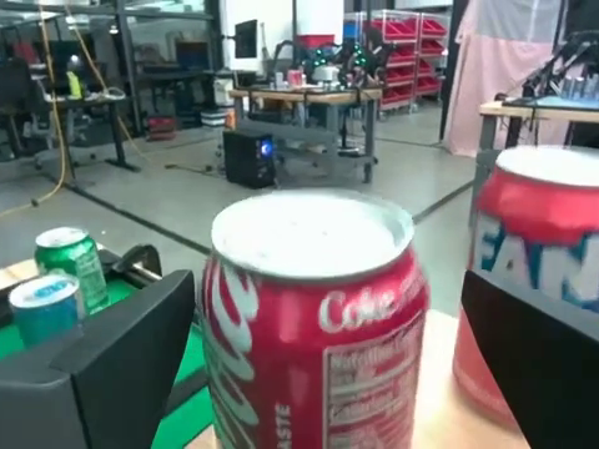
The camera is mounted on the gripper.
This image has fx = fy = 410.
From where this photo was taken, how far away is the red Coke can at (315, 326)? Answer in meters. 0.089 m
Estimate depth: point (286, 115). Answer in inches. 143.5 in
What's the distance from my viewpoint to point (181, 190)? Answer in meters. 3.495 m
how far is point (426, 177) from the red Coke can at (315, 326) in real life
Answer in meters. 3.792 m
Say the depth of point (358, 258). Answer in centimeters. 9.5 cm
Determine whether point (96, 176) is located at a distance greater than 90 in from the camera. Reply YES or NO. YES
